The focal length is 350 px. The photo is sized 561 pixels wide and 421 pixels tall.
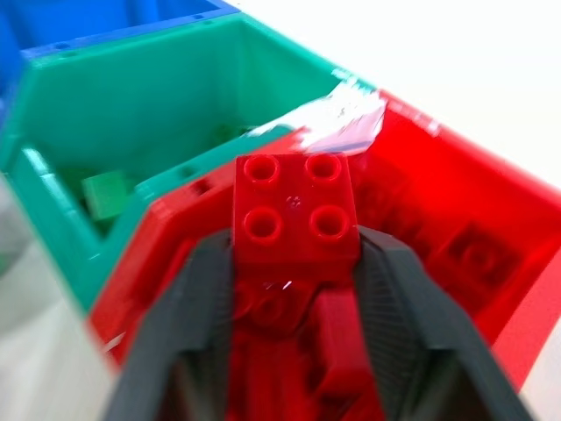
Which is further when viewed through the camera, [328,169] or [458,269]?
[458,269]

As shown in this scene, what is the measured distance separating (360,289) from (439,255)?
0.340 ft

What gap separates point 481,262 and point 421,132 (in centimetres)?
6.9

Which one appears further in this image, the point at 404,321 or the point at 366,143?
the point at 366,143

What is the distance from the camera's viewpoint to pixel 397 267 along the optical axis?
0.071 m

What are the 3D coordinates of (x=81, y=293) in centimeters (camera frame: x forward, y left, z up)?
(13.5, 7.5, -3.3)

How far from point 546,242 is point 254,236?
0.138m

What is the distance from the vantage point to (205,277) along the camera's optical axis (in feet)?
0.229

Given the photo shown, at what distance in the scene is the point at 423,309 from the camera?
0.062m

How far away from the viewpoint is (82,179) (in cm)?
20.4

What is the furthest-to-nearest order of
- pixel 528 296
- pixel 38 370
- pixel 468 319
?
pixel 38 370 > pixel 528 296 > pixel 468 319

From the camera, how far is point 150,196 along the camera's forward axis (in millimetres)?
120

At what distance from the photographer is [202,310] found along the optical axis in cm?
6.3

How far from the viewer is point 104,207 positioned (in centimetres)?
17.8

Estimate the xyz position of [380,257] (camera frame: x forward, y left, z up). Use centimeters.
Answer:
(7.5, -2.3, -1.1)

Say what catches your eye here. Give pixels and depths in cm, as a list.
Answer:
- square red block (296, 210): 8.8 cm

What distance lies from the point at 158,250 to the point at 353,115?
106 millimetres

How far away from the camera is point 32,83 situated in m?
0.166
